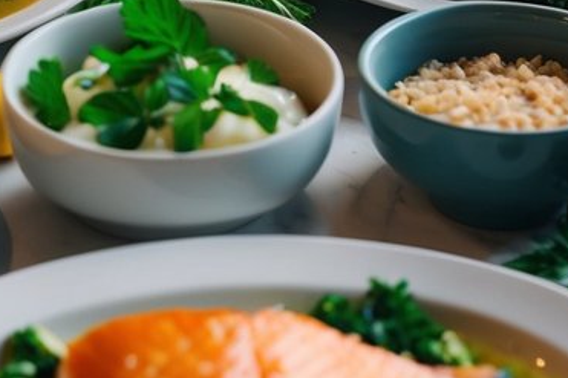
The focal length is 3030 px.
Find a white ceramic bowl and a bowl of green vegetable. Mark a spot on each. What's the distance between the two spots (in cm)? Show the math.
White ceramic bowl: at (176, 175), depth ≈ 126.7 cm
Bowl of green vegetable: at (169, 110), depth ≈ 129.7 cm
Gap across the image ≈ 2.3 cm
Depth gap = 129.7 - 126.7 = 3.0 cm
Straight-line distance = √(gap across the image² + depth gap²) = √(2.3² + 3.0²) = 3.8 cm
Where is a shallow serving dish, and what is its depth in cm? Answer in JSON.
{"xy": [261, 274], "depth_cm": 124.4}
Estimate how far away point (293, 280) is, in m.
1.24
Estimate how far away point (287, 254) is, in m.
1.25
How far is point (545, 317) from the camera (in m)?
1.22
